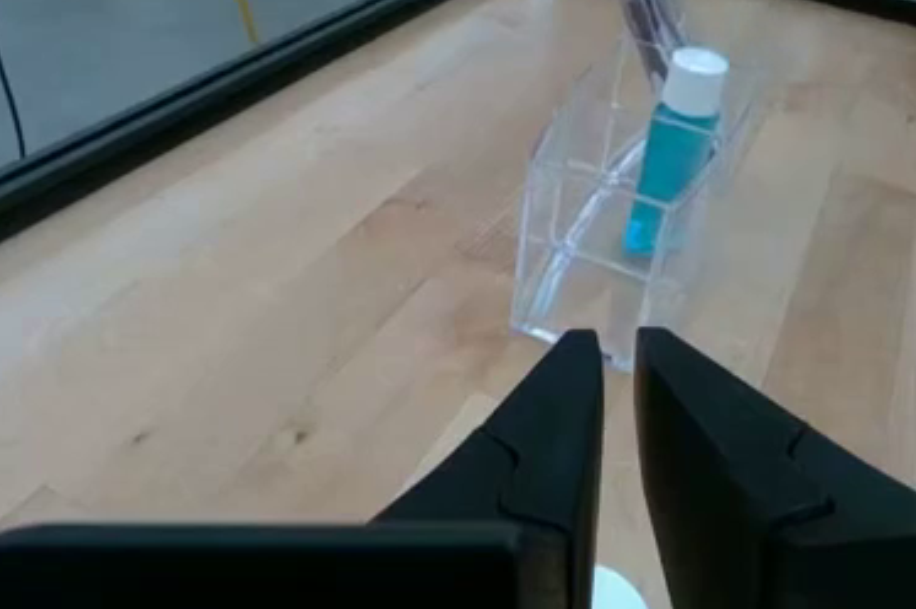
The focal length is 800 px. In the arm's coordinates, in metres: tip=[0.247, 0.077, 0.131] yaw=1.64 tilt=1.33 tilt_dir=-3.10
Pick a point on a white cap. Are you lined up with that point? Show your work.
White cap: pixel (696, 82)
Spot straight below the gripper: below the image
Error right in the image ≈ 0.055 m
Error up in the image ≈ 0.204 m
Image right, in the arm's axes = (cos(yaw), sin(yaw)) = (cos(1.64), sin(1.64)) = (-0.069, 0.998)
Image up, in the arm's axes = (-sin(yaw), cos(yaw)) = (-0.998, -0.069)
Move = error right × image right + error up × image up = 0.055 × (-0.069, 0.998) + 0.204 × (-0.998, -0.069) = (-0.207, 0.041) m
Target = tip + move = (0.247, 0.077) + (-0.207, 0.041) = (0.040, 0.118) m
Distance to move = √((-0.207)² + 0.041²) = 0.211 m
Lined up (within 0.02 m)? 0.211 ≥ 0.02, so no
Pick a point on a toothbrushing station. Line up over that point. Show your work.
Toothbrushing station: pixel (612, 222)
Spot straight below the gripper: below the image
Error right in the image ≈ 0.039 m
Error up in the image ≈ 0.237 m
Image right, in the arm's axes = (cos(yaw), sin(yaw)) = (cos(1.64), sin(1.64)) = (-0.069, 0.998)
Image up, in the arm's axes = (-sin(yaw), cos(yaw)) = (-0.998, -0.069)
Move = error right × image right + error up × image up = 0.039 × (-0.069, 0.998) + 0.237 × (-0.998, -0.069) = (-0.239, 0.023) m
Target = tip + move = (0.247, 0.077) + (-0.239, 0.023) = (0.008, 0.100) m
Distance to move = √((-0.239)² + 0.023²) = 0.240 m
Lined up already (within 0.02 m)? 0.240 ≥ 0.02, so no
